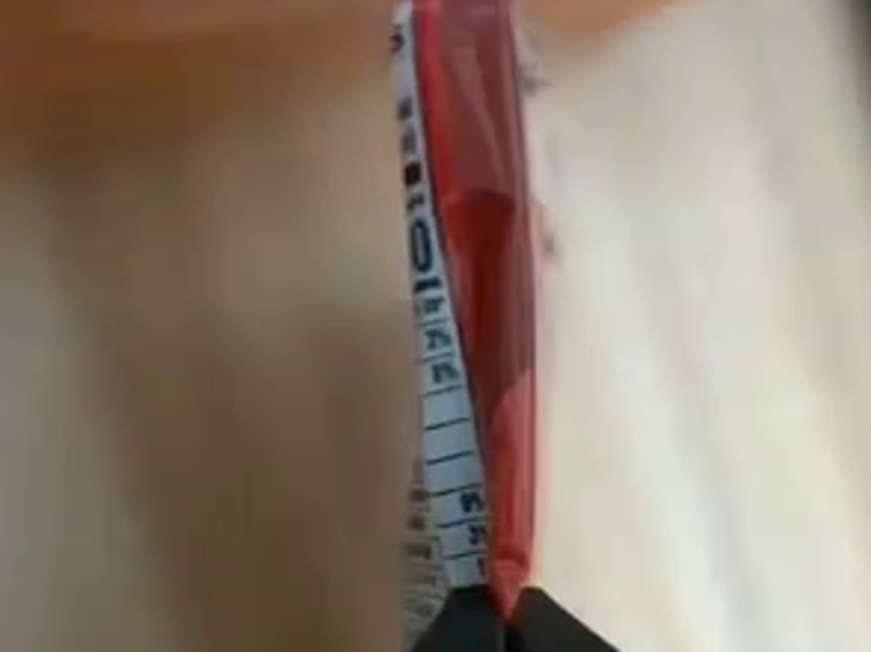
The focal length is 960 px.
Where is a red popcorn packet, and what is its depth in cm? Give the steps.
Pixel: (454, 37)
Opposite edges: (416, 308), (535, 305)
Size in pixels = √((535 − 416)² + (308 − 305)²) = 119 px
Actual size ≈ 1.3 cm
Depth = focal length × actual size / size in pixels = 960 × 1.3 / 119 = 10.5 cm
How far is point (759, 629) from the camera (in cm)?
25.8
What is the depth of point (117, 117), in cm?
18.3
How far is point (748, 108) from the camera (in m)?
0.287
